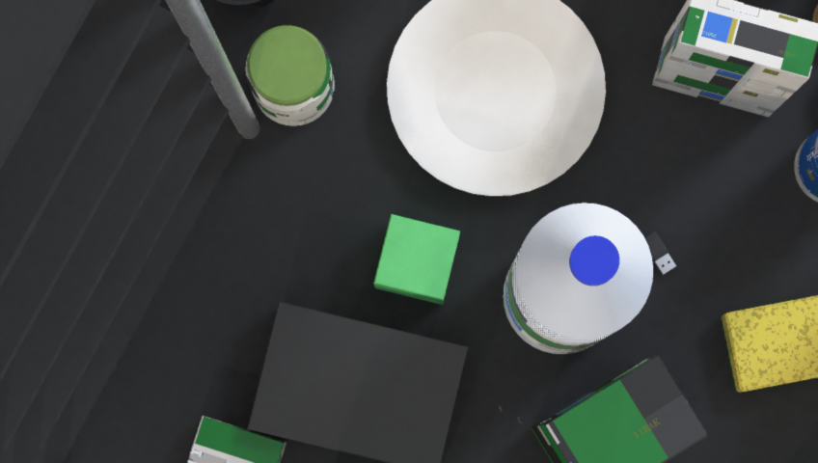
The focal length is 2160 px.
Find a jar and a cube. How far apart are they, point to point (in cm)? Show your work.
Jar: at (290, 75), depth: about 155.2 cm
Cube: at (417, 259), depth: about 158.5 cm
Gap across the image: about 16.1 cm
Depth gap = 158.5 - 155.2 = 3.3 cm
Straight-line distance = sqrt(gap across the image^2 + depth gap^2) = sqrt(16.1^2 + 3.3^2) = 16.4 cm
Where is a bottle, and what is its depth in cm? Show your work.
Pixel: (578, 279)
Edges: (529, 232), (623, 326)
Size in the image = sqrt((623 - 529)^2 + (326 - 232)^2) = 133 px
Actual size: about 8.6 cm
Depth = focal length * actual size / size in the image = 2160 * 8.6 / 133 = 139.7 cm
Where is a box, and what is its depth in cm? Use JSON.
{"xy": [737, 55], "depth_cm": 147.8}
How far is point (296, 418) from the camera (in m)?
1.584
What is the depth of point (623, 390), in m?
1.454
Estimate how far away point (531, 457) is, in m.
1.622
